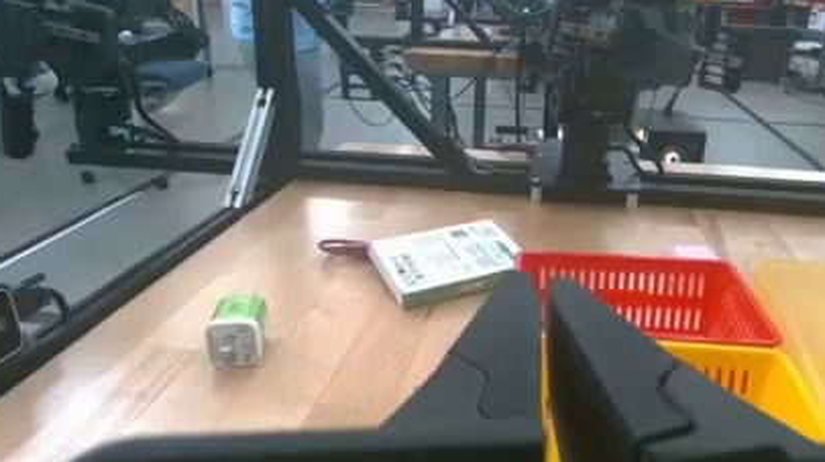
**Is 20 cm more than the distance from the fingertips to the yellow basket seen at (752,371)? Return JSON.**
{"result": false}

